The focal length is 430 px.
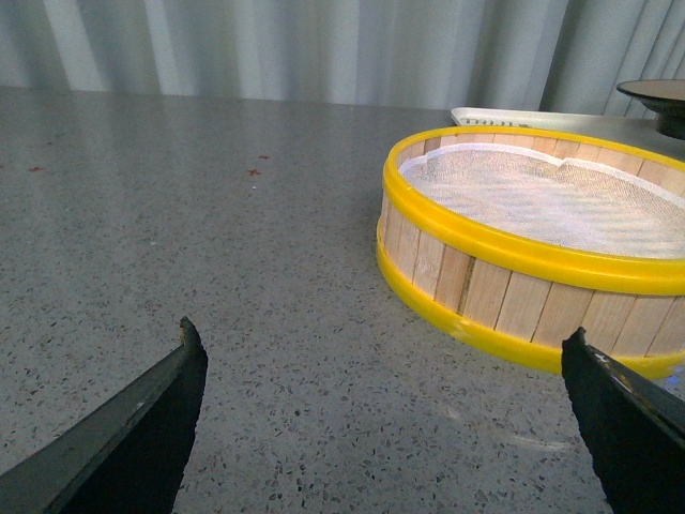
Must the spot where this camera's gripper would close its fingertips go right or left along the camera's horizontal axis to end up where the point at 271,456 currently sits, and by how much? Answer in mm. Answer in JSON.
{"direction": "left", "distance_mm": 37}

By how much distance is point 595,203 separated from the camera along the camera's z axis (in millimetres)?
327

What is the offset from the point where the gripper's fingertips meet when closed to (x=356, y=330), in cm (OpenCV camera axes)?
(-0.1, 1.5, 13.1)

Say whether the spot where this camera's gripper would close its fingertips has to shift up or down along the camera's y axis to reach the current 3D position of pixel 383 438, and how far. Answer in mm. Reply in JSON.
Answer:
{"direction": "down", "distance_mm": 51}

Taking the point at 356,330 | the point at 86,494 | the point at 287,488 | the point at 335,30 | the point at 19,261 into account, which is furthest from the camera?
the point at 335,30

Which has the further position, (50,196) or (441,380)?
(50,196)

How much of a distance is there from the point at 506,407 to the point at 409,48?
640 millimetres

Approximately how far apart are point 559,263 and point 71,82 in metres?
0.81

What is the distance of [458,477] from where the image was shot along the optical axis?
163 mm

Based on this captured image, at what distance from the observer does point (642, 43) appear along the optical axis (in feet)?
2.08

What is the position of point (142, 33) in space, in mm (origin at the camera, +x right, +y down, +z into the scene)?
(-319, -367, 676)

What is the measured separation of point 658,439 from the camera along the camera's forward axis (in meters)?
0.07

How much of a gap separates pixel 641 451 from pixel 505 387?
132mm

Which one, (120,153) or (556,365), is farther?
(120,153)

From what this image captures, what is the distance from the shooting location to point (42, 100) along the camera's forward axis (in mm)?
655

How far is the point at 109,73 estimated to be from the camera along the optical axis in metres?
0.70

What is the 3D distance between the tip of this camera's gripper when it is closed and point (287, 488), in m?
0.09

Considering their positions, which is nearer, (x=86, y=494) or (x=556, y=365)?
(x=86, y=494)

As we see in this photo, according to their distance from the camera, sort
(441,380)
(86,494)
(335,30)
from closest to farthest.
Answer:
(86,494) → (441,380) → (335,30)

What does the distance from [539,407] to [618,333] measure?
5.0 centimetres

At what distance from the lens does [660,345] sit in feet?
0.66

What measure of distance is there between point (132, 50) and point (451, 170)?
2.013 feet

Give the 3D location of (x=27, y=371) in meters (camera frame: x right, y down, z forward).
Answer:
(-0.147, 0.050, 0.197)

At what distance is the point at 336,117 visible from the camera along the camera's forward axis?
25.42 inches

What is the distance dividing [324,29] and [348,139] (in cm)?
24.3

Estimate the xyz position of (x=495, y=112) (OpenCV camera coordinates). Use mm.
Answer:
(241, -238, 672)

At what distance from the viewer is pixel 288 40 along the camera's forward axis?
0.68 metres
